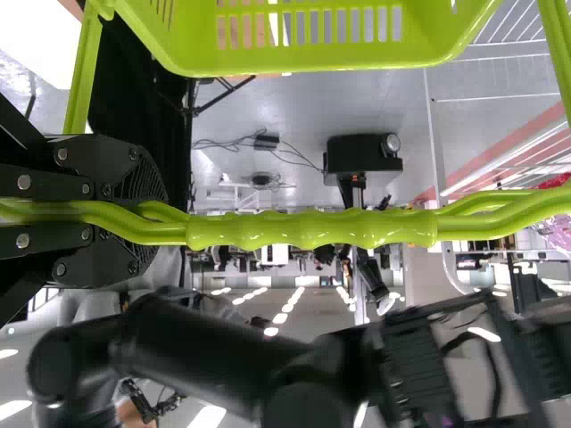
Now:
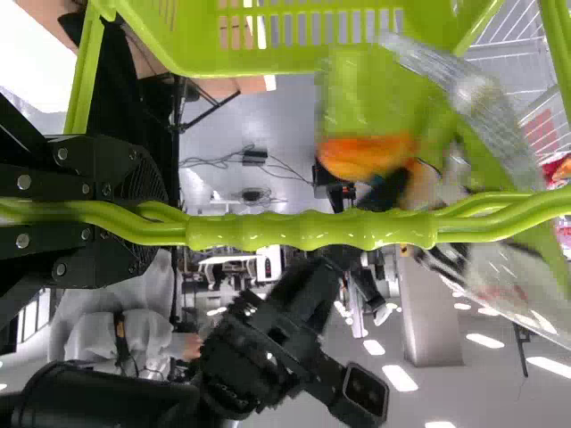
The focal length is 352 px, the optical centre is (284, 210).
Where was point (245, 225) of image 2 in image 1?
moved
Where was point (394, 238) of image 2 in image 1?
moved
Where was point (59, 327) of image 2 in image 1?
[67, 304]
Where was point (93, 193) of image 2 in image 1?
on the gripper
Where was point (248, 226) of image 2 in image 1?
moved
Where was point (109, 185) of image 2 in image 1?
on the gripper
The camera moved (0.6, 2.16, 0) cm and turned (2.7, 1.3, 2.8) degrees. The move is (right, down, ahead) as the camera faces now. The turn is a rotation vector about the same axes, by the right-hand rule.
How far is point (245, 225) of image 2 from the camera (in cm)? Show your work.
In image 1: it moved, so can't triangulate
Estimated depth ≈ 13.5 cm
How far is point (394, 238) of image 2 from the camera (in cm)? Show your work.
In image 1: it moved, so can't triangulate
Estimated depth ≈ 13.2 cm
